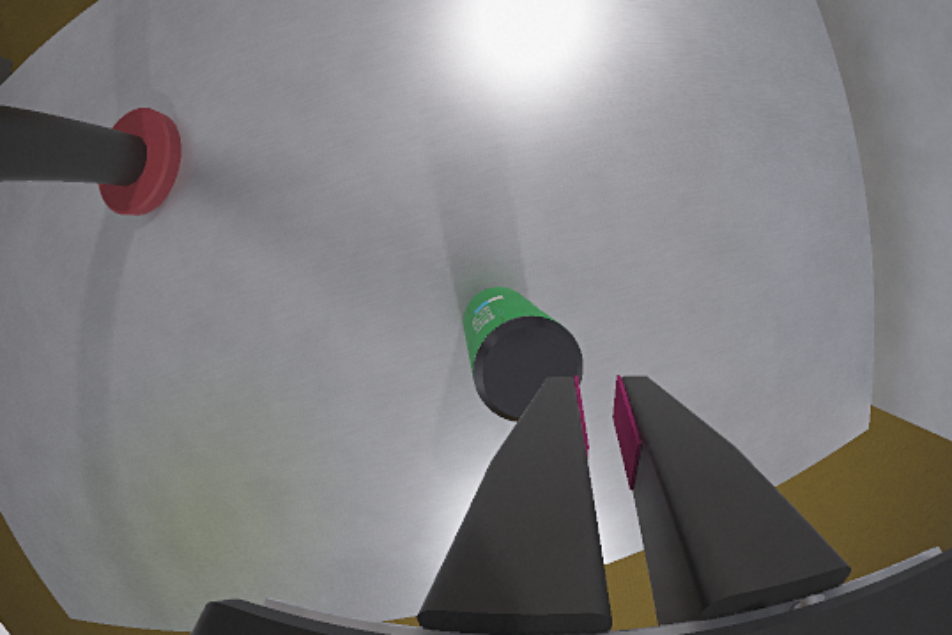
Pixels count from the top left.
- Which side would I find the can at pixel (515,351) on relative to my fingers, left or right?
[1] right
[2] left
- 2
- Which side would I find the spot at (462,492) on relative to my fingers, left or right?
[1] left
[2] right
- 1
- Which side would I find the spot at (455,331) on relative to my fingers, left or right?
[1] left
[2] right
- 1
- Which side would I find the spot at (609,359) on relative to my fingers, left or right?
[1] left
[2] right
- 2
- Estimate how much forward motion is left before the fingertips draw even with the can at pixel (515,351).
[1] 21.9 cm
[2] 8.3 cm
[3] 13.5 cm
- 2
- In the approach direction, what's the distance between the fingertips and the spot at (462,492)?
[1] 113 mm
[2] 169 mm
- 2
